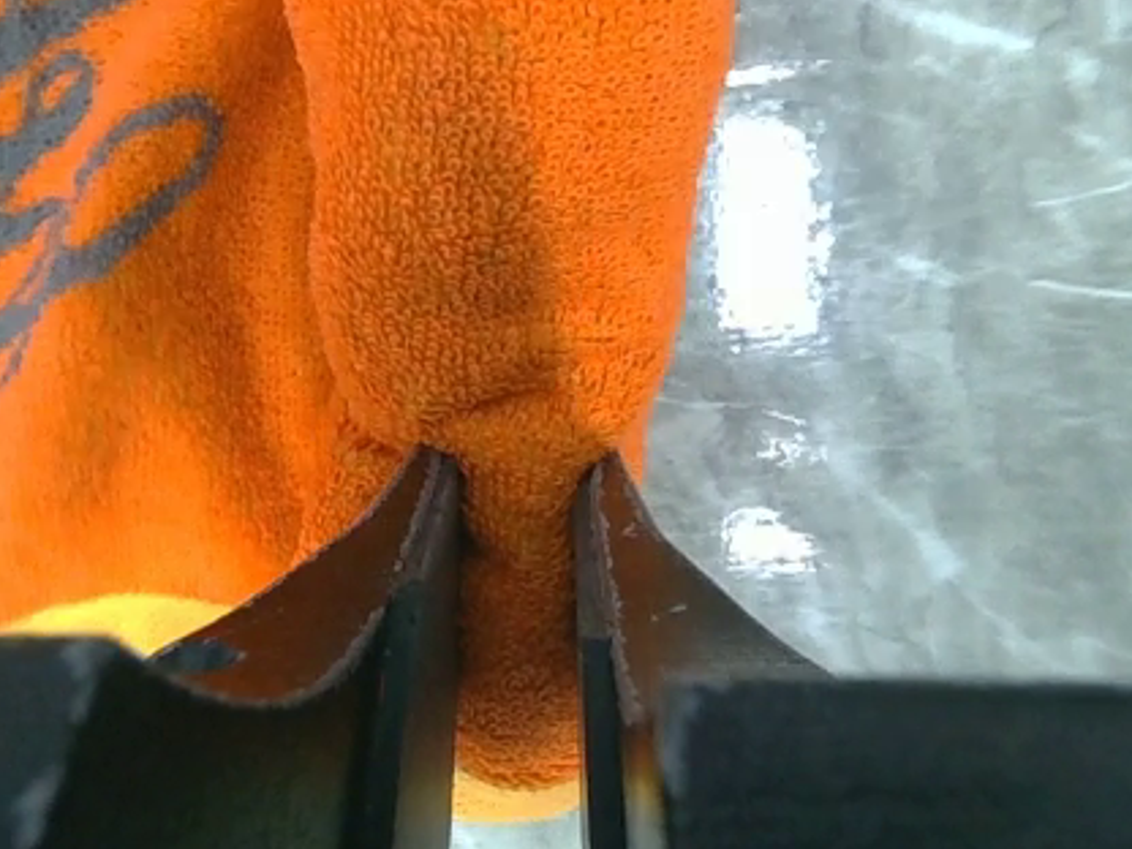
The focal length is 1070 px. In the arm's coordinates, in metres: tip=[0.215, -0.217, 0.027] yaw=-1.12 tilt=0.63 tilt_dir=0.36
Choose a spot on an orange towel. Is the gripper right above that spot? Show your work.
Orange towel: at (175, 175)
Going straight down, the gripper lands at: (530, 465)
Offset right in the picture ≈ -0.049 m
Offset up in the picture ≈ 0.039 m
Picture right, in the arm's axes = (cos(yaw), sin(yaw)) = (cos(-1.12), sin(-1.12)) = (0.436, -0.900)
Picture up, in the arm's axes = (-sin(yaw), cos(yaw)) = (0.900, 0.436)
Move = offset right × picture right + offset up × picture up = -0.049 × (0.436, -0.900) + 0.039 × (0.900, 0.436) = (0.014, 0.061) m
Target = tip + move = (0.215, -0.217) + (0.014, 0.061) = (0.229, -0.156) m
Length of the move = √(0.014² + 0.061²) = 0.063 m
Lined up (within 0.02 m)? 0.063 ≥ 0.02, so no
